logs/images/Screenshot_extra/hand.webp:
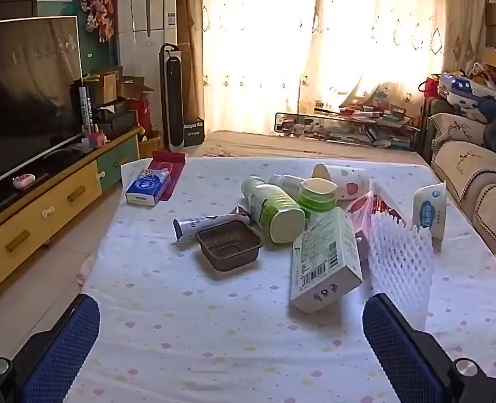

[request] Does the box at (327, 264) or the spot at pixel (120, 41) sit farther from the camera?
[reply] the spot at pixel (120, 41)
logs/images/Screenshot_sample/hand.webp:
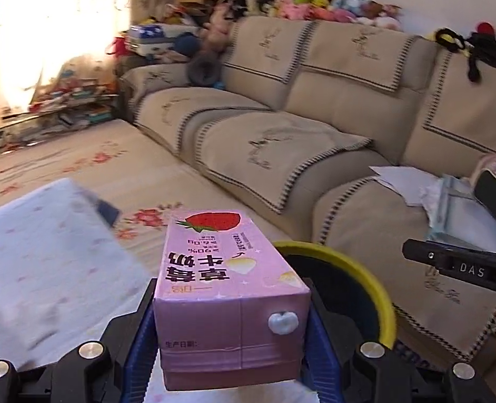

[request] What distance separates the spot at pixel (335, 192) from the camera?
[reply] 105 cm
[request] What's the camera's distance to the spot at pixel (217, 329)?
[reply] 9 cm
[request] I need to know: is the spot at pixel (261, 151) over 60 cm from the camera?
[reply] yes
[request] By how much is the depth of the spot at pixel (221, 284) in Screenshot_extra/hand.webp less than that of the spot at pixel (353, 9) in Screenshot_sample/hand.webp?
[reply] 114 cm
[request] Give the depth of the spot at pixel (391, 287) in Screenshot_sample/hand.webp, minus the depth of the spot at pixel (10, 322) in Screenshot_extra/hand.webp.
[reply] -25 cm
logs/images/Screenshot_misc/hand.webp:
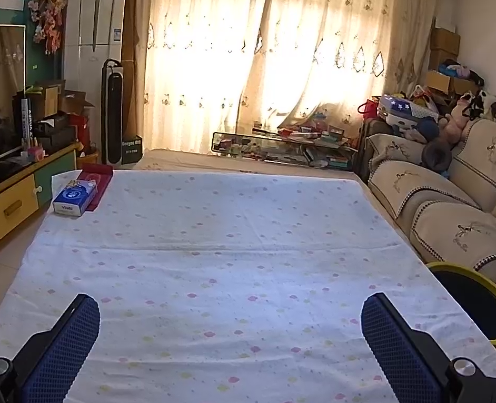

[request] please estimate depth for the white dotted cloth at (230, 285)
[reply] 38 cm
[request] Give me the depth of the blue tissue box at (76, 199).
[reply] 47 cm
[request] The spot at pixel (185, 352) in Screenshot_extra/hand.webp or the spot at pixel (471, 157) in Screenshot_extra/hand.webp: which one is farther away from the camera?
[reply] the spot at pixel (471, 157) in Screenshot_extra/hand.webp
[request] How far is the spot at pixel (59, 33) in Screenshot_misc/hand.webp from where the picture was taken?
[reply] 204 cm
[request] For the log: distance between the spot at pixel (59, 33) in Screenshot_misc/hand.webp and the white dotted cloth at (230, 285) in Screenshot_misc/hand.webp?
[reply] 267 cm
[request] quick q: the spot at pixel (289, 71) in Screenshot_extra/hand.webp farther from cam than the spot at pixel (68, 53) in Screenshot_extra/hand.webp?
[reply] yes
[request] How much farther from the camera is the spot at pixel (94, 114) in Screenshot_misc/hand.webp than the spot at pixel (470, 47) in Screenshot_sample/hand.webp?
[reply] 130 cm
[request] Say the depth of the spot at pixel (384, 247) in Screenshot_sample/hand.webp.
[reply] 86 cm
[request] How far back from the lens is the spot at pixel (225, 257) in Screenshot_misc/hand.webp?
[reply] 43 cm
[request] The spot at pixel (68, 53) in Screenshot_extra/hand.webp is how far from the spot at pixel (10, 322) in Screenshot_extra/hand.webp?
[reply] 169 cm
